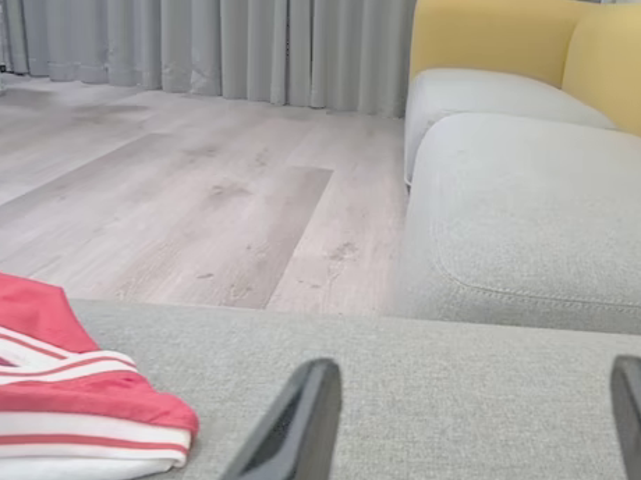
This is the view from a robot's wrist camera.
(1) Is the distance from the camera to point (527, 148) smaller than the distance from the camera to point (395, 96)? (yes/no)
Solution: Yes.
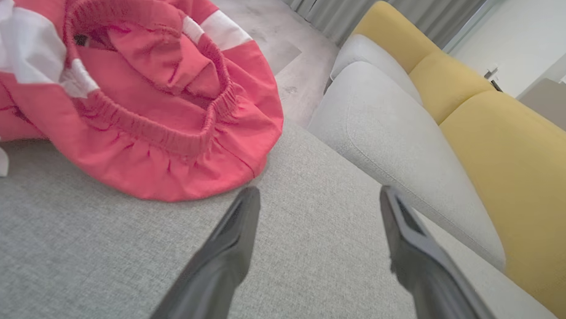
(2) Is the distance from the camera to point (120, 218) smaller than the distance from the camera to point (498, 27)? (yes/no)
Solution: Yes.
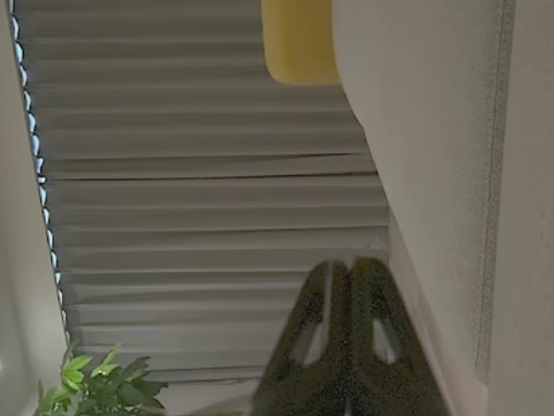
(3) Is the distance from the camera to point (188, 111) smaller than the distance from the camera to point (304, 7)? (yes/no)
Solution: No.
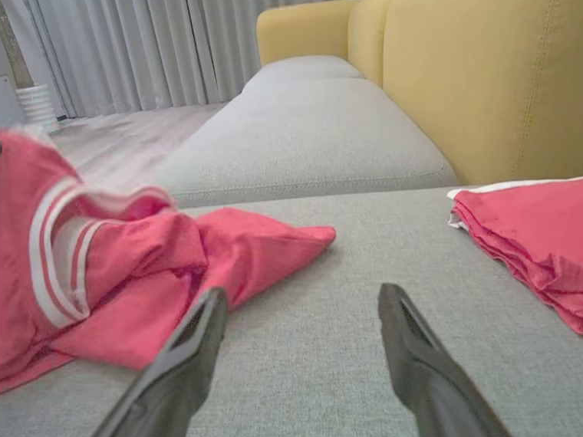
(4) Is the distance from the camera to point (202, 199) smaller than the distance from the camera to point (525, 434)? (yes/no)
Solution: No.
